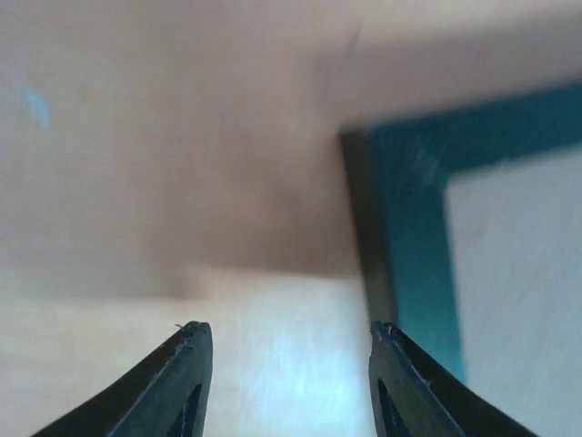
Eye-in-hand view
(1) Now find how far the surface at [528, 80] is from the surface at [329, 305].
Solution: 97 mm.
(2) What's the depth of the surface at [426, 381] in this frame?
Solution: 63 mm.
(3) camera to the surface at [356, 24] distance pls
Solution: 104 mm.
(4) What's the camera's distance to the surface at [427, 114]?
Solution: 110 mm.
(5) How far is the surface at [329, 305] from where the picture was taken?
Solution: 117 mm.
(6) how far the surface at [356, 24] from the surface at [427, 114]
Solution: 35 mm.
